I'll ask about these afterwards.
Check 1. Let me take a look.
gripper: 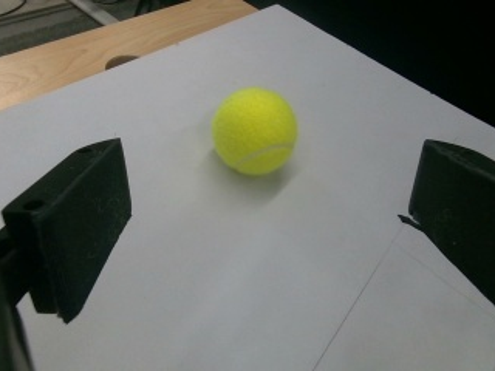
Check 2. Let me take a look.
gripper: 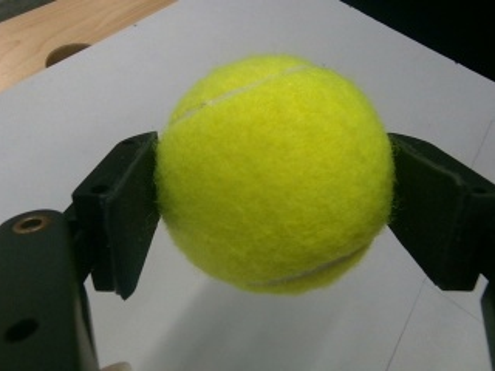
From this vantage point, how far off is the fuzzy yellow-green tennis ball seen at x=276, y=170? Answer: 82 millimeters
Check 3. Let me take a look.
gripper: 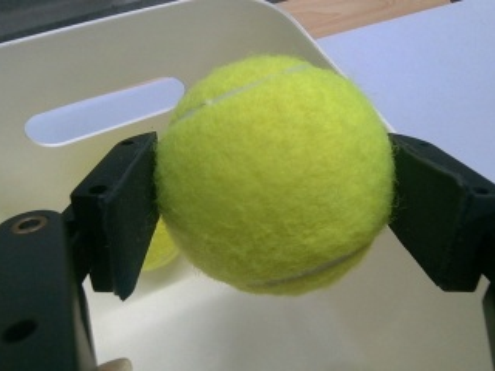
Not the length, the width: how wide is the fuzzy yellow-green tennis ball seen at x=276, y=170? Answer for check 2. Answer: 68 millimeters
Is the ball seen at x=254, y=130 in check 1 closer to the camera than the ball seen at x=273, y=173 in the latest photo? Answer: no
